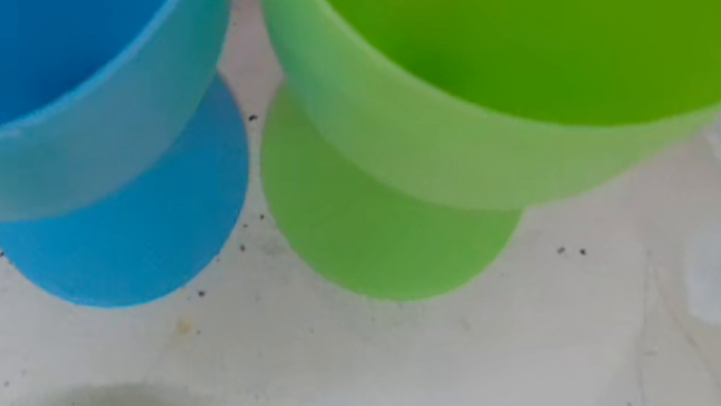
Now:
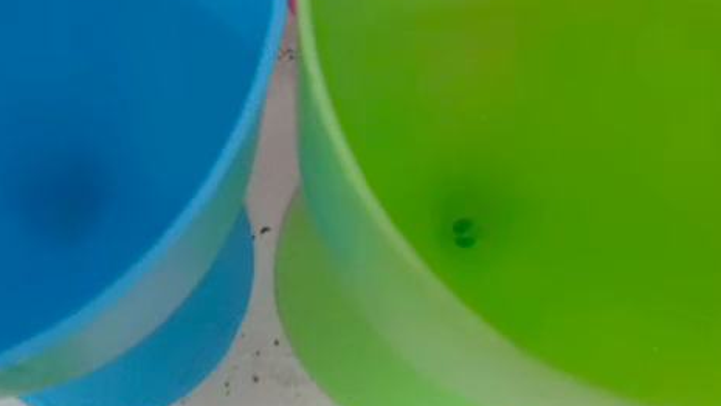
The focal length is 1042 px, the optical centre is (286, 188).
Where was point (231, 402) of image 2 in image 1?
[220, 270]
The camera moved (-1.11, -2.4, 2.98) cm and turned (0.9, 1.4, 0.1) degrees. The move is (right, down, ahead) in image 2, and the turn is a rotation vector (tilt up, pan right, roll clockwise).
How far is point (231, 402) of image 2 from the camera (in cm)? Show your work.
Match in image 1: (220, 270)
Lens distortion: small, but non-square pixels can throw off triangulation
Depth ≈ 25.5 cm
